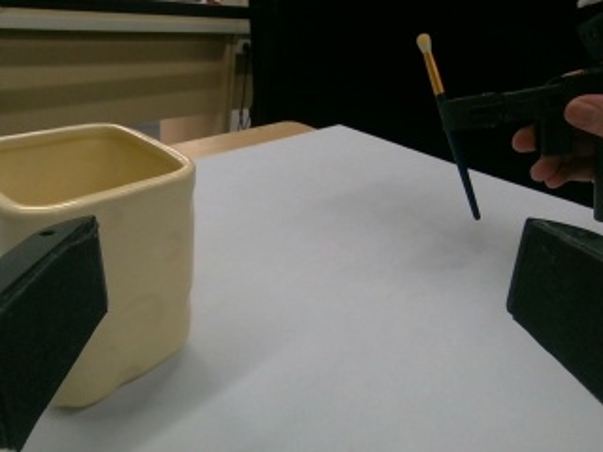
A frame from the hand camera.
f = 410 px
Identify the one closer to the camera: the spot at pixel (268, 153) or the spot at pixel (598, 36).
spot at pixel (598, 36)
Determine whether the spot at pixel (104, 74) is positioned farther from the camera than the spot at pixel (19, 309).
yes
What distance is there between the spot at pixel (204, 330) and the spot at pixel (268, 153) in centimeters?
31.8
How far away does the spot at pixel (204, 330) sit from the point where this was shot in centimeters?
24.7
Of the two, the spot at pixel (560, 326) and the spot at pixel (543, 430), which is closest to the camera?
spot at pixel (560, 326)
